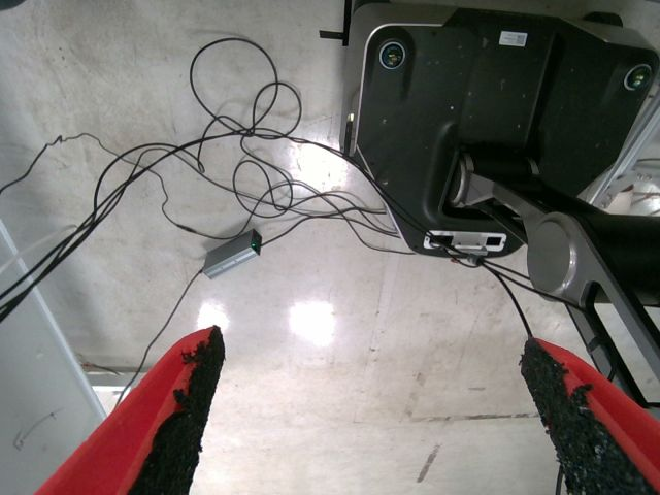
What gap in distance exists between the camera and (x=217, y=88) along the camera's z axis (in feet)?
3.43

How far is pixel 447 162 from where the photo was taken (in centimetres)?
87.6

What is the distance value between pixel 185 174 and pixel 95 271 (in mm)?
559

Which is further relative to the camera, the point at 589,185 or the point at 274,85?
the point at 274,85

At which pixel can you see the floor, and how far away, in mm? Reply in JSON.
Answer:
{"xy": [309, 319], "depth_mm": 1669}

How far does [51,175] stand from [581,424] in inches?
56.76

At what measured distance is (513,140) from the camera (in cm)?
88.4

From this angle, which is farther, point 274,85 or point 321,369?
point 321,369

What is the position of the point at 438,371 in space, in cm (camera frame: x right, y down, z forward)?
(50.6, 59.8, 198.7)

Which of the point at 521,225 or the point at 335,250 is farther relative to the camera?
the point at 335,250

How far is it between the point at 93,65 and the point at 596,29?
115.4cm

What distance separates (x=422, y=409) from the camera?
2231 millimetres

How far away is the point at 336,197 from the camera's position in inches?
50.84

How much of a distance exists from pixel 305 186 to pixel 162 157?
0.42 m

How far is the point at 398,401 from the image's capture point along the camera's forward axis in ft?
7.07

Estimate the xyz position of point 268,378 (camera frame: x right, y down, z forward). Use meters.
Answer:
(-0.330, 0.618, 1.940)

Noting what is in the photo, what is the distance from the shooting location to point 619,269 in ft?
1.46

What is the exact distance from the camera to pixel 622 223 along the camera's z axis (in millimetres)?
507
